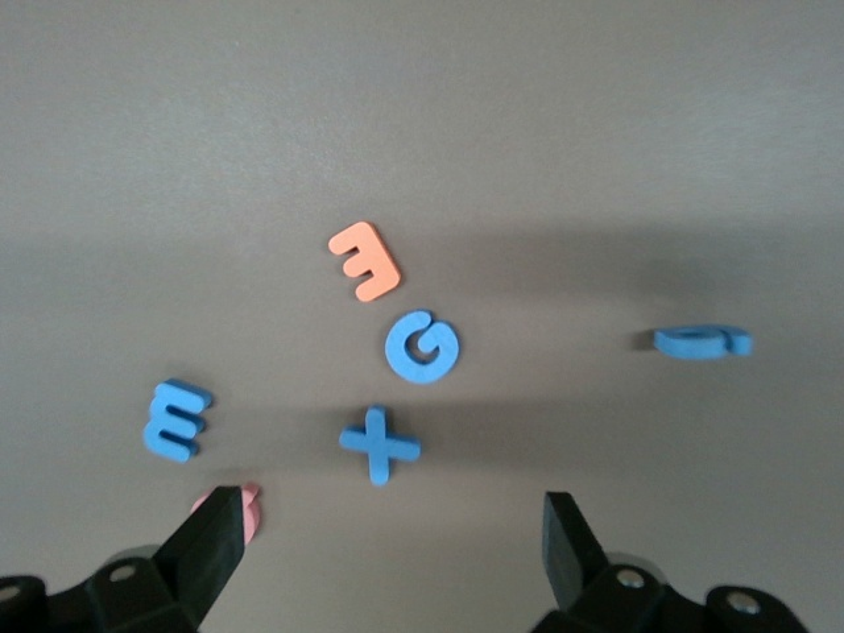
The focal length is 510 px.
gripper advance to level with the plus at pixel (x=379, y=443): 7.6 cm
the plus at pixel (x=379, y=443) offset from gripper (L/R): left: 1.2 cm
